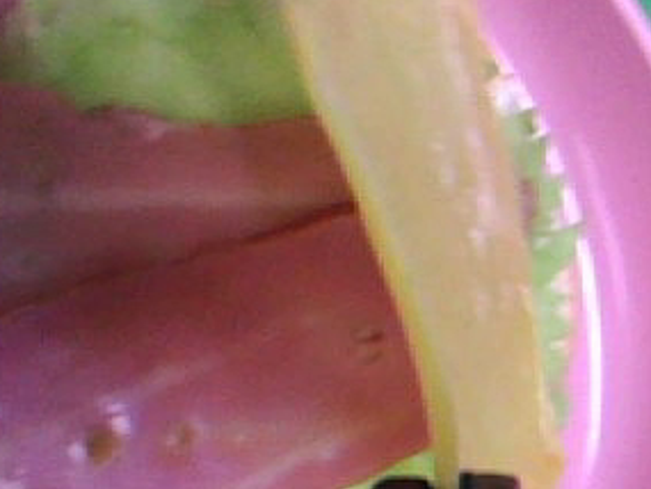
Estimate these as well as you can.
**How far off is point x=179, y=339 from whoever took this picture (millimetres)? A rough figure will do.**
152 millimeters

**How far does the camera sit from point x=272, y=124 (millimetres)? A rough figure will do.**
160 millimeters

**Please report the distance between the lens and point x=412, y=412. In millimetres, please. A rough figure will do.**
171 millimeters

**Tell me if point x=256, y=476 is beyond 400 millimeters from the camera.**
no

